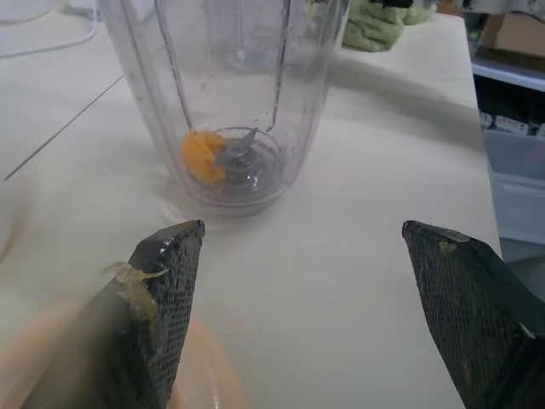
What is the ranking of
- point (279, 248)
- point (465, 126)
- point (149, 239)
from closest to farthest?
point (149, 239), point (279, 248), point (465, 126)

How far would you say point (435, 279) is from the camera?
8.2 cm

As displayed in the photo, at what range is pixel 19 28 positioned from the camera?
1.385ft

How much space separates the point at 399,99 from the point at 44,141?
1.157 ft

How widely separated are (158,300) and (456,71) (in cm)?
47.6

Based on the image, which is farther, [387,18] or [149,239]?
[387,18]

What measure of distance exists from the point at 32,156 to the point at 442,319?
32.2 centimetres

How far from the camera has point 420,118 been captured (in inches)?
13.62

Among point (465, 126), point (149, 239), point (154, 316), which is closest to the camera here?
point (154, 316)

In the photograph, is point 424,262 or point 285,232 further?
point 285,232

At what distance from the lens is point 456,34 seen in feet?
1.614

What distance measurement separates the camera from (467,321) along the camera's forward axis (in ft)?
0.222

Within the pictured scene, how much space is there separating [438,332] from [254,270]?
0.489ft

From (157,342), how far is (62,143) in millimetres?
287

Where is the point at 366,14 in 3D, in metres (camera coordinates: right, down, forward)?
(0.121, -0.242, 0.421)

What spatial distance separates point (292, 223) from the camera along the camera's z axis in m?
0.244

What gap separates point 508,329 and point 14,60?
19.34 inches

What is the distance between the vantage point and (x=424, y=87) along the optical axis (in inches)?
15.25

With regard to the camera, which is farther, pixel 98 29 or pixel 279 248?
pixel 98 29

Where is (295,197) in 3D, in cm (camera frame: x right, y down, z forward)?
(1.9, -0.6, 25.8)

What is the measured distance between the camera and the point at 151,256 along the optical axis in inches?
2.72

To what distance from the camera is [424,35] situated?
0.483 m

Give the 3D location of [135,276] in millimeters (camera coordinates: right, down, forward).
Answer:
(-25, 13, 62)
